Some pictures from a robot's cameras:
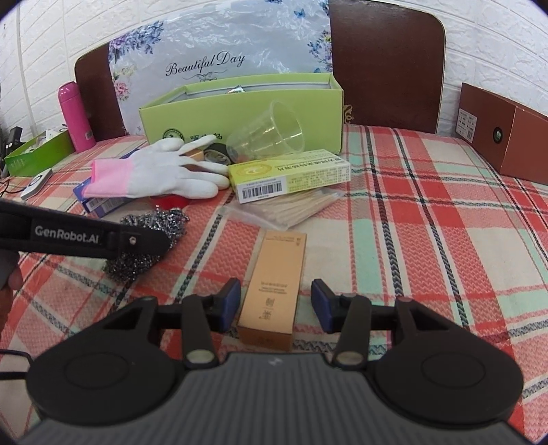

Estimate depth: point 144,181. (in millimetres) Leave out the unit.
235
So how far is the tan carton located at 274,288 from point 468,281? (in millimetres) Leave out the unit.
158
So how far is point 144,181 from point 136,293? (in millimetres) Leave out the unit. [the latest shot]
120
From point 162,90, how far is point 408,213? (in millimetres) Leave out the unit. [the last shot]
509
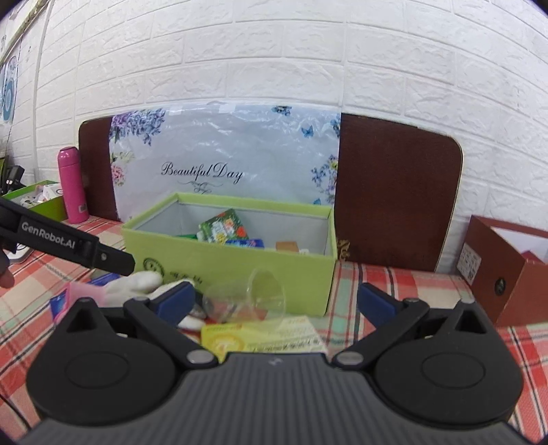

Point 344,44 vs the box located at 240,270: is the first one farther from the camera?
yep
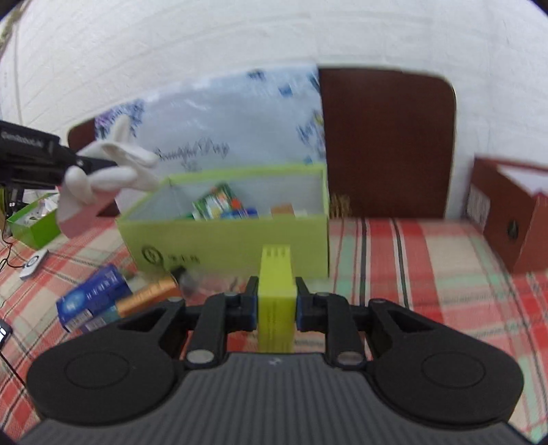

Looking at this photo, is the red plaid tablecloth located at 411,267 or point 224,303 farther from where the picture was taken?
red plaid tablecloth located at 411,267
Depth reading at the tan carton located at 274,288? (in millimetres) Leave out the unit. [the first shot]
137
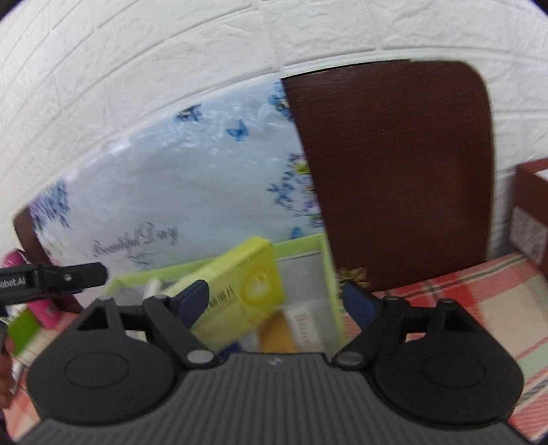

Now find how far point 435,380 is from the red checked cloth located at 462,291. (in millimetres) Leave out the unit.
243
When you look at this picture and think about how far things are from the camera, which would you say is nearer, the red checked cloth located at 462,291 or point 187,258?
red checked cloth located at 462,291
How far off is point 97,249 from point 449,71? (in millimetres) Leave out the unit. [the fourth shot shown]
481
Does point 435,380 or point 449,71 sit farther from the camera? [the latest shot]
point 449,71
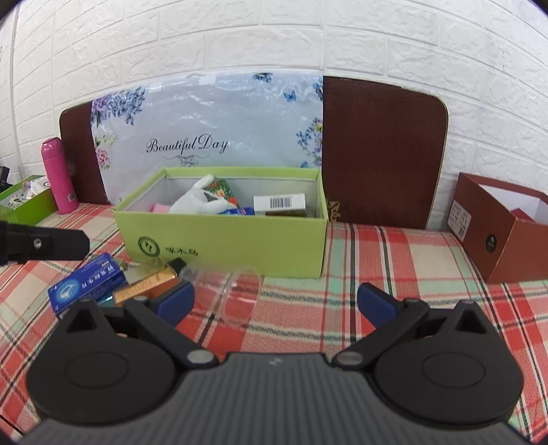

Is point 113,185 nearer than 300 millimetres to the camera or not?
nope
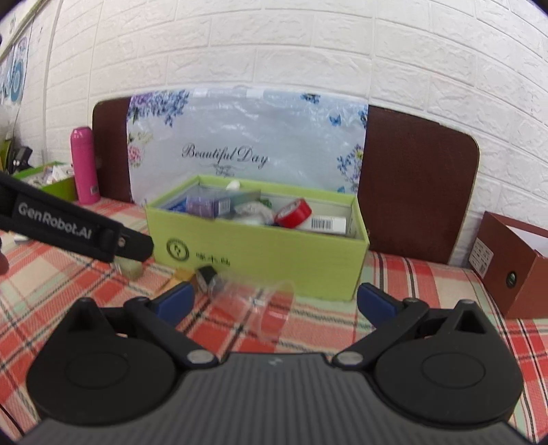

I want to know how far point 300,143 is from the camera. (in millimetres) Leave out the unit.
397
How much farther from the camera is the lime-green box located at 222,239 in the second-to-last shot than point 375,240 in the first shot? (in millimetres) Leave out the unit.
87
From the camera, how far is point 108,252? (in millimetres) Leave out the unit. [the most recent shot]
94
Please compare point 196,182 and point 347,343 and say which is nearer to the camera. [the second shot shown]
point 347,343
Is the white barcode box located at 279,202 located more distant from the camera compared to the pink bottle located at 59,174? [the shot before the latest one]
nope
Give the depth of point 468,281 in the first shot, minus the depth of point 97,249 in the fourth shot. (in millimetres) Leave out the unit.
-147
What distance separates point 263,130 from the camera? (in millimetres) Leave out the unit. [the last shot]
404
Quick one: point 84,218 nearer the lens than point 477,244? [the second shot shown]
nope
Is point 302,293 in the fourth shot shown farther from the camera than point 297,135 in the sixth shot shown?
nope
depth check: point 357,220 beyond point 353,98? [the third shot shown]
yep
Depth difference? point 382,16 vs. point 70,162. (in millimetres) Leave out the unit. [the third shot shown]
131
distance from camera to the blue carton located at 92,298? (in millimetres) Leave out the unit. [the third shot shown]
243
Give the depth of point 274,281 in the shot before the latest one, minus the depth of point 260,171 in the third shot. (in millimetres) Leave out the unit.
-82
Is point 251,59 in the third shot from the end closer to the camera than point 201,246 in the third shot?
yep
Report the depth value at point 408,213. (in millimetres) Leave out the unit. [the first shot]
226
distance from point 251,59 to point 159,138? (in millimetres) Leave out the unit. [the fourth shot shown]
120
